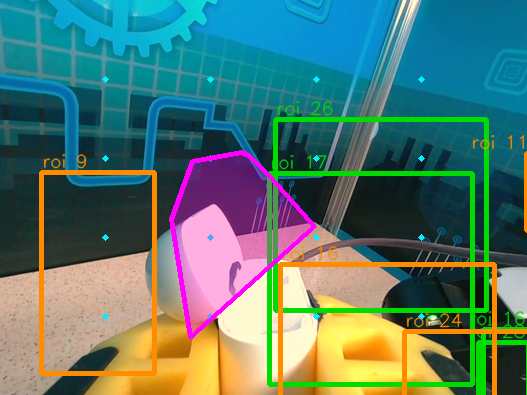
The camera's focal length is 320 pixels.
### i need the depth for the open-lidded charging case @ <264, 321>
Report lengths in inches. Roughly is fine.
Relative to the camera, the open-lidded charging case @ <264, 321> sits at a depth of 3 in.

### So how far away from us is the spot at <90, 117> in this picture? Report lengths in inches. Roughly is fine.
The distance from the camera to the spot at <90, 117> comes out to 18 in.

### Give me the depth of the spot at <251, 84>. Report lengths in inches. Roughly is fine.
Measured from the camera, the spot at <251, 84> is 24 in away.

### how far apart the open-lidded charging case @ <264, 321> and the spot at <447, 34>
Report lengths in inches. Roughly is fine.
The distance from the open-lidded charging case @ <264, 321> to the spot at <447, 34> is 32 in.

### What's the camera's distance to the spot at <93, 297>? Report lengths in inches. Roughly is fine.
The scene depth at the spot at <93, 297> is 19 in.

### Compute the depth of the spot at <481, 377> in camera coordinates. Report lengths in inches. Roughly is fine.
The distance from the camera to the spot at <481, 377> comes out to 6 in.

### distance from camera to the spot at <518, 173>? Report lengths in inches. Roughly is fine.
The spot at <518, 173> has a depth from the camera of 24 in.

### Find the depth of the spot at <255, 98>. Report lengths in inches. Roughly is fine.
From the lens, the spot at <255, 98> is about 24 in away.

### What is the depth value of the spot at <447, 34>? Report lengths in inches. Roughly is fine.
The camera sees the spot at <447, 34> at a depth of 27 in.

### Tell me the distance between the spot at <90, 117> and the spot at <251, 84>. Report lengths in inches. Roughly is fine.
Between the spot at <90, 117> and the spot at <251, 84>, the distance is 11 in.

